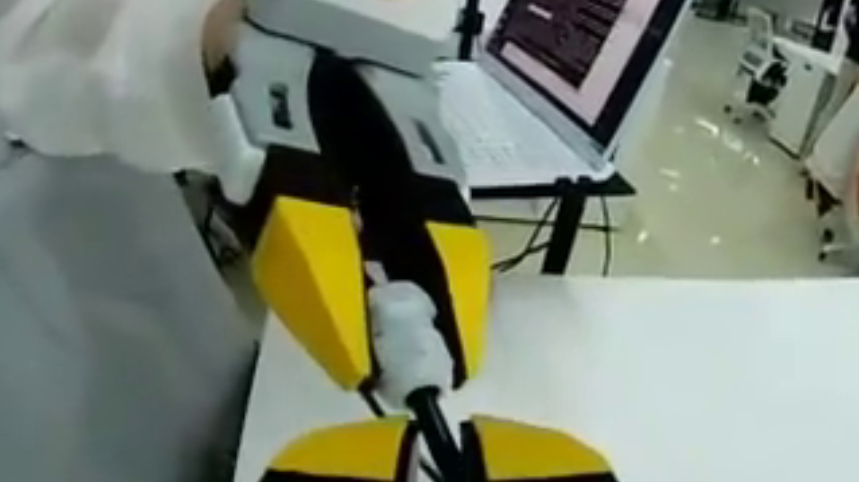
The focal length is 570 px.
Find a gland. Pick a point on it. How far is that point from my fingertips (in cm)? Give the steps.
Where the fingertips would meet: at (467, 423), depth ≈ 12.5 cm
Gland: at (402, 329), depth ≈ 13.0 cm
Ahead = object depth − fingertip depth = 13.0 − 12.5 = 0.5 cm
Right of the fingertips ≈ -1.5 cm
Down from the fingertips ≈ -2.3 cm
Total distance = √(ahead² + right² + down²) = √(0.5² + (-1.5)² + (-2.3)²) = 2.8 cm
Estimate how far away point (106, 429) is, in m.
0.268
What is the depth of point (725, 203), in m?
2.789
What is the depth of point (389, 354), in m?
0.125
